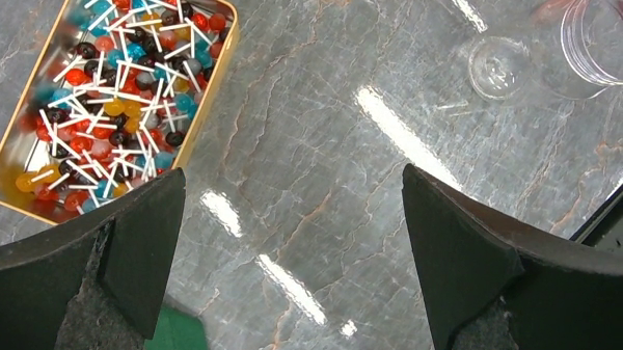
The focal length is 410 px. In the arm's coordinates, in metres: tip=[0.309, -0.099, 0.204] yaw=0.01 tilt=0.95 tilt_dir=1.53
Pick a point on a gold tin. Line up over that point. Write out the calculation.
Gold tin: at (19, 155)
Where the gripper would land: (279, 163)
Offset right in the picture ≈ -0.197 m
Offset up in the picture ≈ 0.008 m
Picture right, in the arm's axes = (cos(yaw), sin(yaw)) = (cos(0.01), sin(0.01)) = (1.000, 0.010)
Picture up, in the arm's axes = (-sin(yaw), cos(yaw)) = (-0.010, 1.000)
Move = offset right × picture right + offset up × picture up = -0.197 × (1.000, 0.010) + 0.008 × (-0.010, 1.000) = (-0.197, 0.006) m
Goal = tip + move = (0.309, -0.099) + (-0.197, 0.006) = (0.112, -0.093) m
Length of the move = √((-0.197)² + 0.006²) = 0.197 m
Lined up before the move (within 0.02 m)? 0.197 ≥ 0.02, so no
